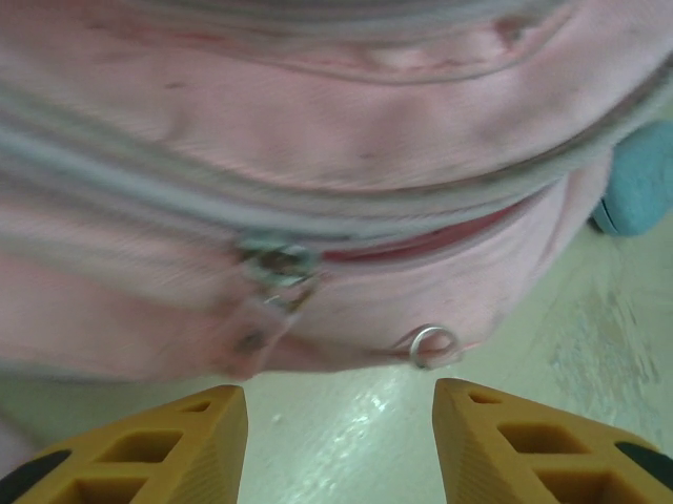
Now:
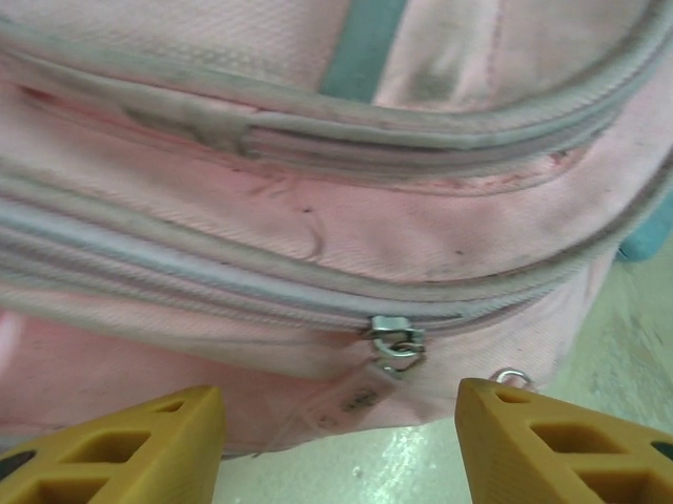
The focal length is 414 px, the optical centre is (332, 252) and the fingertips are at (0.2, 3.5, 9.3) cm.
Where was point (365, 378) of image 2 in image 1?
[252, 314]
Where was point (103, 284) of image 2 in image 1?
out of view
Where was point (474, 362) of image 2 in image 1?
[390, 311]
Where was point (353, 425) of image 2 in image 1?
[249, 369]
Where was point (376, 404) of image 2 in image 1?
[269, 344]
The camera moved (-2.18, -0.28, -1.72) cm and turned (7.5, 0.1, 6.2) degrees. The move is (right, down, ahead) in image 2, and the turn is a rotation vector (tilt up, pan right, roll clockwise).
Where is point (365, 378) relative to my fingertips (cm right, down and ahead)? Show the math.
Same point in image 1: (252, 314)
Lens distortion: small
With the camera's turn undone = (252, 314) rotated by (-7.5, -0.1, -6.2) degrees = (259, 379)
Disparity in x = 259 - 365 = -106 px
Pixels from centre = 259 - 332 = -73 px
Depth = (focal length * move right - pixels from centre * move ahead) / disparity = (414 * (-2.18) - (-73) * (-1.72)) / (-106) = (-902.52 - 125.56) / (-106) = -1028.08 / (-106) = 9.7 cm
Right of the camera = (x - centre x) * depth / focal length = (365 - 332) * 9.7 / 414 = 0.8 cm
Down from the camera = (y - centre y) * depth / focal length = (378 - 252) * 9.7 / 414 = 3.0 cm
From the fingertips = (right, down, depth) - fingertips = (0.8, 3.0, 9.7) - (0.2, 3.5, 9.3) = (0.6, -0.5, 0.4) cm
Between the fingers? maybe
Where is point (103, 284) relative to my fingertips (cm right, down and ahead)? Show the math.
Same point in image 1: out of view, so can't triangulate
Estimated depth: about 7.7 cm
Right of the camera = (x - centre x) * depth / focal length = (103 - 332) * 7.7 / 414 = -4.3 cm
Down from the camera = (y - centre y) * depth / focal length = (284 - 252) * 7.7 / 414 = 0.6 cm
From the fingertips = (right, down, depth) - fingertips = (-4.3, 0.6, 7.7) - (0.2, 3.5, 9.3) = (-4.5, -2.9, -1.6) cm
Between the fingers? no
